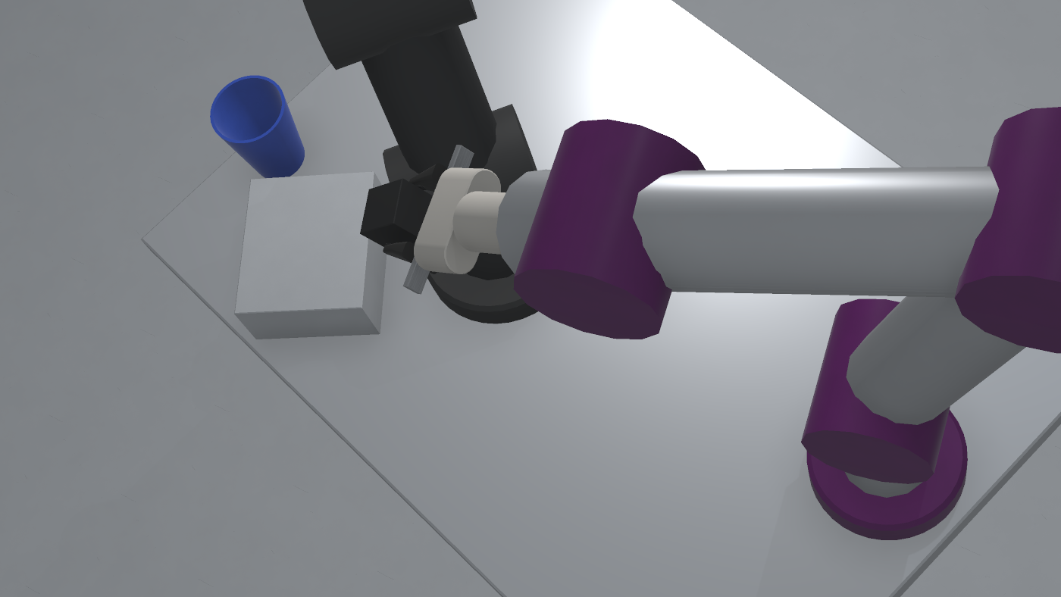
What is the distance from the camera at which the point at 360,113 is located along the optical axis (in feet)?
5.670

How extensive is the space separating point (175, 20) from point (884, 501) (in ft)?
5.150

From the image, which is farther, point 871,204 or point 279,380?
point 279,380

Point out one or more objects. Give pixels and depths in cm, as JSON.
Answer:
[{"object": "box", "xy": [310, 258], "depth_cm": 159.9}]

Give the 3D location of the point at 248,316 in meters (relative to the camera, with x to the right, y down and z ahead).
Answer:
(-0.257, 0.016, 1.595)

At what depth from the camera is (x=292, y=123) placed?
65.58 inches

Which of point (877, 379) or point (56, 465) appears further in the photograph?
point (56, 465)

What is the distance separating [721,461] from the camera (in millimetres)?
1505

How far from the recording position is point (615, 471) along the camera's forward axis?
1520mm

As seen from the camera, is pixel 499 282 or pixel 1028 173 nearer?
pixel 1028 173

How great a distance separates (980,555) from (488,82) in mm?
844

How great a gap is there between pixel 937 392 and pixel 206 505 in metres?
1.320

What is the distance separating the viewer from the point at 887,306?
4.247 ft

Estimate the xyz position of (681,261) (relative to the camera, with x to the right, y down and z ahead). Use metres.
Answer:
(0.093, -0.023, 1.073)

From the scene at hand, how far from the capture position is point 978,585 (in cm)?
204.5

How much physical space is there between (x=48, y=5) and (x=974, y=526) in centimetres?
158.5

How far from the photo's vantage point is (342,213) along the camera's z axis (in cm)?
161.2

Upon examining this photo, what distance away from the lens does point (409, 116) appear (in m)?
1.408
